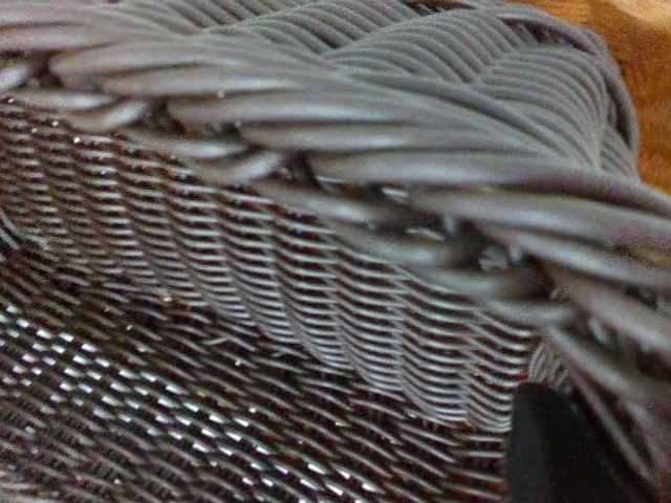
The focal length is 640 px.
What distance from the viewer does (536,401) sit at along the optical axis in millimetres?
113

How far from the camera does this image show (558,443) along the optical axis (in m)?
0.098

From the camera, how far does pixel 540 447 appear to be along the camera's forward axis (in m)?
0.098

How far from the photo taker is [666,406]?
9.8cm

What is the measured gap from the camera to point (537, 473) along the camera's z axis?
92 mm

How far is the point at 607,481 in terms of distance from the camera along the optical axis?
8.8 cm

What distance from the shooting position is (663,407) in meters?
0.098
